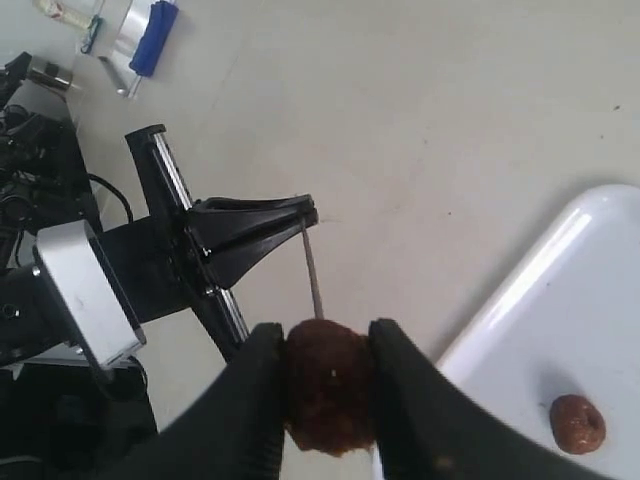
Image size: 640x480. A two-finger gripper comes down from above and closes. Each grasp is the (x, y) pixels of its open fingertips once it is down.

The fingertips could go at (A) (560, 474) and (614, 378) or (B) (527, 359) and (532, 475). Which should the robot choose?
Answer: A

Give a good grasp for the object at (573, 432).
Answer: [[578, 376], [590, 476]]

